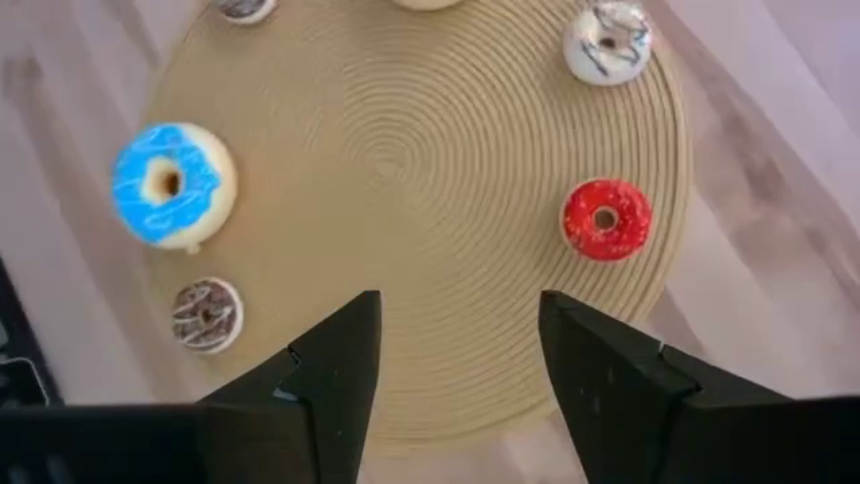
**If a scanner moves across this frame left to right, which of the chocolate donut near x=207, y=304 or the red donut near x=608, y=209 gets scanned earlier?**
The chocolate donut.

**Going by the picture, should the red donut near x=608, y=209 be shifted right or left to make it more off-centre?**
Right.

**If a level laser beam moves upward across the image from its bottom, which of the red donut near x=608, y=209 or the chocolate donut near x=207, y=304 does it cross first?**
The chocolate donut.

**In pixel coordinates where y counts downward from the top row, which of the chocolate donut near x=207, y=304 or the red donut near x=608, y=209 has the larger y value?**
The chocolate donut.

